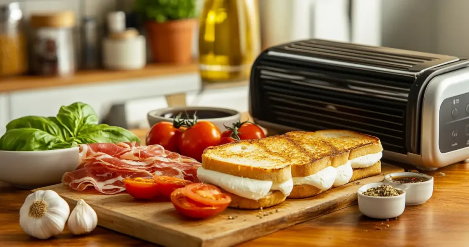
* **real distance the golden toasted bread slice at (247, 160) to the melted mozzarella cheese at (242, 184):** 5.3 cm.
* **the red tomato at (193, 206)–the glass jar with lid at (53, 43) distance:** 130.4 cm.
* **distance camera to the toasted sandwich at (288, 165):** 117.8 cm.
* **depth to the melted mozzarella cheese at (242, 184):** 115.6 cm.
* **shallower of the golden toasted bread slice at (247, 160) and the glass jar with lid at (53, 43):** The golden toasted bread slice.
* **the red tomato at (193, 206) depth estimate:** 110.9 cm.
